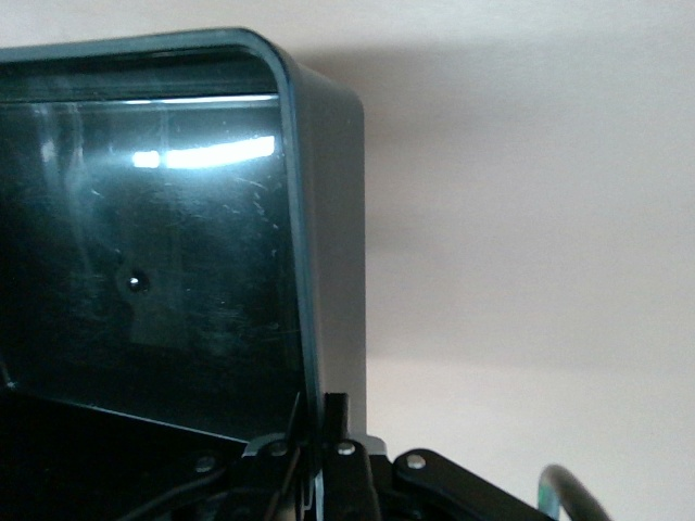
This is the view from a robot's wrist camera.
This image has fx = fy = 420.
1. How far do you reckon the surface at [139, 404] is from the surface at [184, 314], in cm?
9 cm
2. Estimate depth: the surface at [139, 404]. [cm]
30 cm
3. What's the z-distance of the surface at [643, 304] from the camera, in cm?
33 cm
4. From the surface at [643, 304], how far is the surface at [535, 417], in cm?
15 cm
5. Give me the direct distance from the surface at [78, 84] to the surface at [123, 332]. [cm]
16 cm
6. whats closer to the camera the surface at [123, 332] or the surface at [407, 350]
the surface at [123, 332]
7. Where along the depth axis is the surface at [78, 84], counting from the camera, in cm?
20 cm
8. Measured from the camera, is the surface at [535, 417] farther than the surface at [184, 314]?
yes
